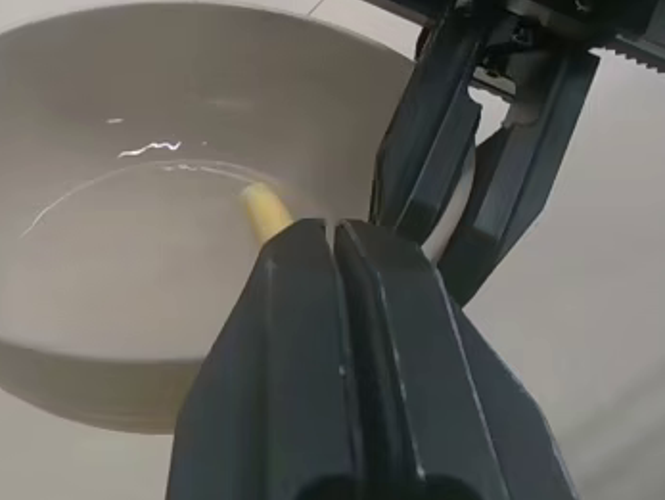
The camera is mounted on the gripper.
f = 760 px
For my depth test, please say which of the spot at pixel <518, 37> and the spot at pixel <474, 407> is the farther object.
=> spot at pixel <518, 37>
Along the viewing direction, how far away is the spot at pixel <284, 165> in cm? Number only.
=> 21.0
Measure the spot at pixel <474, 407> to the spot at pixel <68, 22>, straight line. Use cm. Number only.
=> 16.5
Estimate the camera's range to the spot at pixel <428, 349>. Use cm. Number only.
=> 6.7
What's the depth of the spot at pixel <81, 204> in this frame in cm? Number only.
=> 19.6
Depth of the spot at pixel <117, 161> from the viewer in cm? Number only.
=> 20.5
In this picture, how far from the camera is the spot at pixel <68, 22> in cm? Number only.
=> 18.9
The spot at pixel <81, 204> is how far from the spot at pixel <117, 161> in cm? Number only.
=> 1.6
